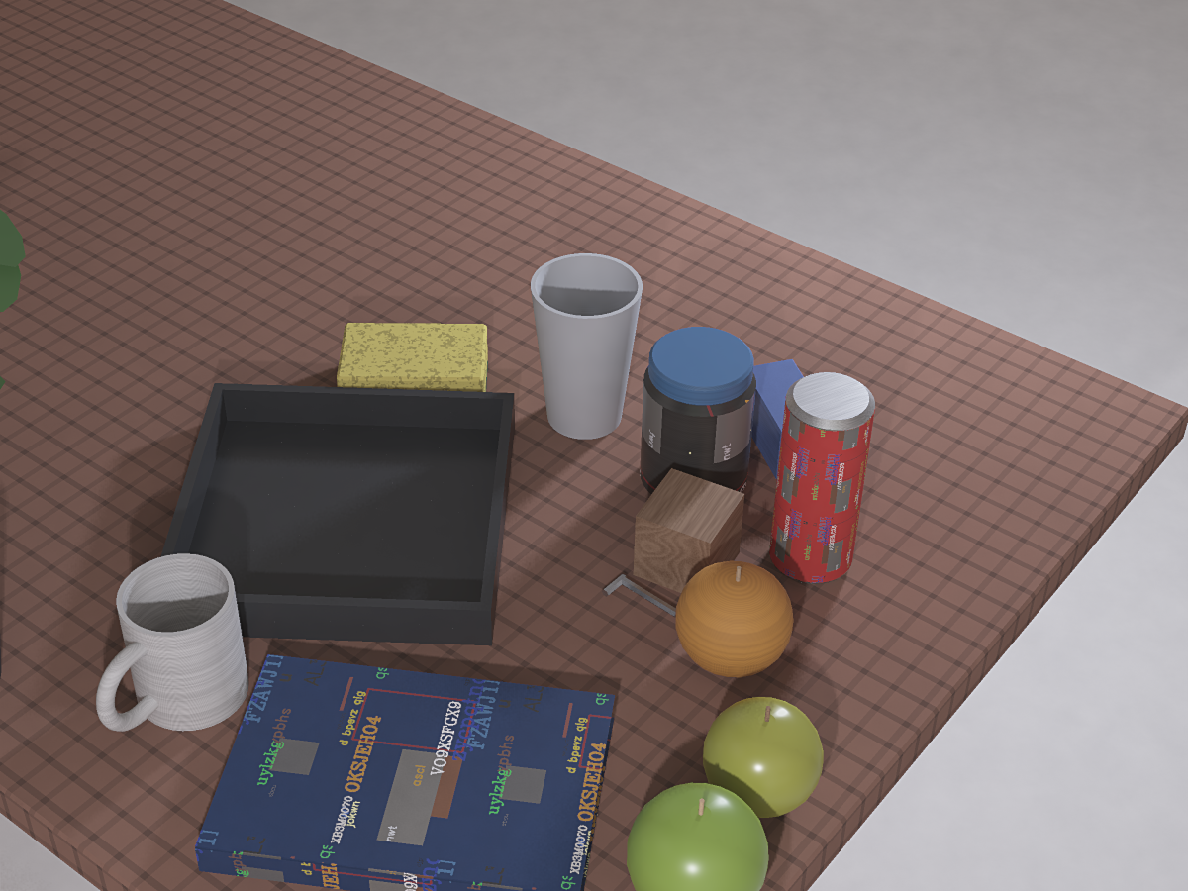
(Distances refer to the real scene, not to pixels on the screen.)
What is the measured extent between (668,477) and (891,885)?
0.776 m

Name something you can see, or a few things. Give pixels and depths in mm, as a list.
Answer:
- hex key [640,592]: 1139 mm
- block [686,530]: 1115 mm

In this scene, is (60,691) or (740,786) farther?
(60,691)

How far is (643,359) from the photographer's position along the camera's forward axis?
4.351 feet

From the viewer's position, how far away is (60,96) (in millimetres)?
1600

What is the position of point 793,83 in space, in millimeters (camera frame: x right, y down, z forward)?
(322, -584, 2956)

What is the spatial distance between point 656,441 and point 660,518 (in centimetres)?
6.9

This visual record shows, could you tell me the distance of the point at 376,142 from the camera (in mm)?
1550

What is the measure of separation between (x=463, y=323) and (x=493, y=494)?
8.95 inches

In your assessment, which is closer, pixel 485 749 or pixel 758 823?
pixel 758 823

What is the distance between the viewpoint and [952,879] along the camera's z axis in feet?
5.821

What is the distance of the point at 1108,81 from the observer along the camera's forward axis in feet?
9.767

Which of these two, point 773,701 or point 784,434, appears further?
point 784,434

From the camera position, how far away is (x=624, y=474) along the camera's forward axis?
4.034 ft

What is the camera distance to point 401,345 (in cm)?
127.7

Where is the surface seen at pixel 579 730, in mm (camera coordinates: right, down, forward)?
(-8, 160, 1032)

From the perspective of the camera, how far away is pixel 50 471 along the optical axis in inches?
48.15

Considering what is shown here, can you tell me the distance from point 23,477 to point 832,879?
36.05 inches
